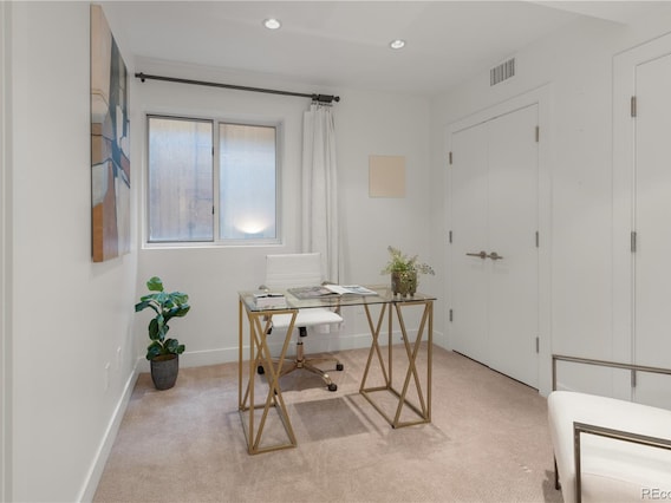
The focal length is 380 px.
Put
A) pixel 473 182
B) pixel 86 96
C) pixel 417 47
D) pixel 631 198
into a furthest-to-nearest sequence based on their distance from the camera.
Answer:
pixel 473 182
pixel 417 47
pixel 631 198
pixel 86 96

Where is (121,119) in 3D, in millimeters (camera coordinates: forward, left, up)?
(2441, 1353, 832)

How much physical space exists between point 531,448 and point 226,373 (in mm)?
2397

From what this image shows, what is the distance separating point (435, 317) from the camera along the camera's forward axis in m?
4.30

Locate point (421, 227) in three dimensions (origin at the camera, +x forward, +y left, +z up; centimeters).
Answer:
(429, -96, 27)

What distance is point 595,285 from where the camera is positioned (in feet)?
8.41

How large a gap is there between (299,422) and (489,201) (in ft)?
8.06

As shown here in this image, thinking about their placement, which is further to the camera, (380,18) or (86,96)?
(380,18)

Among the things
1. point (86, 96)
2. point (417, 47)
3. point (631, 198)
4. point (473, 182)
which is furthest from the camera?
point (473, 182)

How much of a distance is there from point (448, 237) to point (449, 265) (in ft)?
0.94

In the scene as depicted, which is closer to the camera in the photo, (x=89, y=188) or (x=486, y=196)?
(x=89, y=188)

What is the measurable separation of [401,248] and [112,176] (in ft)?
9.48

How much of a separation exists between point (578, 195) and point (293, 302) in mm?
2092

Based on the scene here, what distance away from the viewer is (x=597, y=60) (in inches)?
99.0

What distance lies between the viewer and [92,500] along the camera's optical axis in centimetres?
179

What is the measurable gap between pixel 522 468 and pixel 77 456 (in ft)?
6.98

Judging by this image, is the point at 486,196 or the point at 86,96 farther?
the point at 486,196

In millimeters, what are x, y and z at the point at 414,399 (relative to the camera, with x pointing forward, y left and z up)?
(2848, -585, -1101)

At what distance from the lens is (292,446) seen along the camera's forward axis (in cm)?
222

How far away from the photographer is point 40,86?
126 cm

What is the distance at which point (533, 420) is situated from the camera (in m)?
2.52

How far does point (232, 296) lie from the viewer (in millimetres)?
3660

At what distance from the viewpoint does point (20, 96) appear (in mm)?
1065
